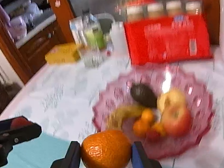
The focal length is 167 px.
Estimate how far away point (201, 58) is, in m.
0.49
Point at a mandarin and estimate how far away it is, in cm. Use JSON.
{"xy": [106, 151], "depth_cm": 10.9}
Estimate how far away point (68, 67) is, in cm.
71.4
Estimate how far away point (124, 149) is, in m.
0.11
